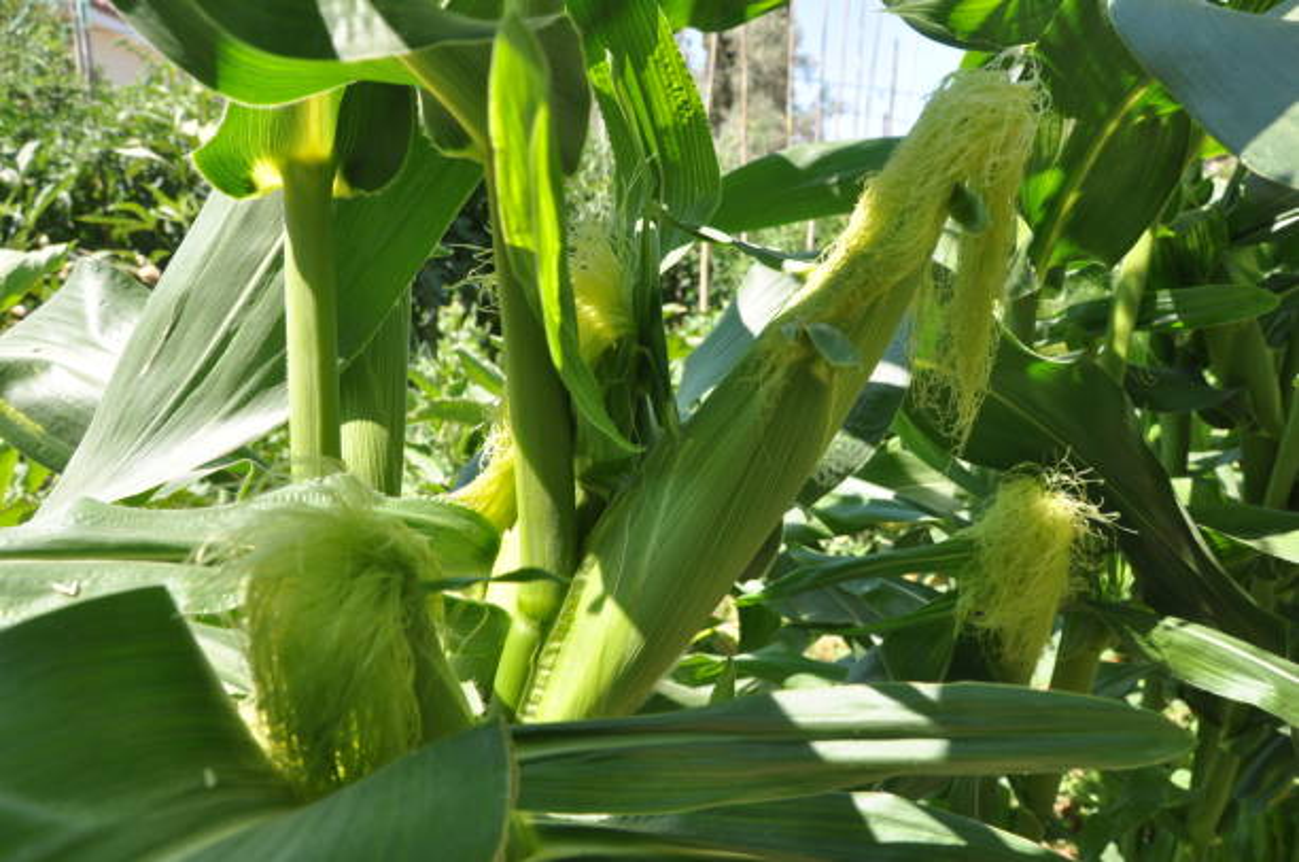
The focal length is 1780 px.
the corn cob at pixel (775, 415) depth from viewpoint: 60.3 cm
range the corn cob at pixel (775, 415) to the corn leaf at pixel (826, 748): 11.6 cm
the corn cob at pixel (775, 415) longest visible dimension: 26.4 cm
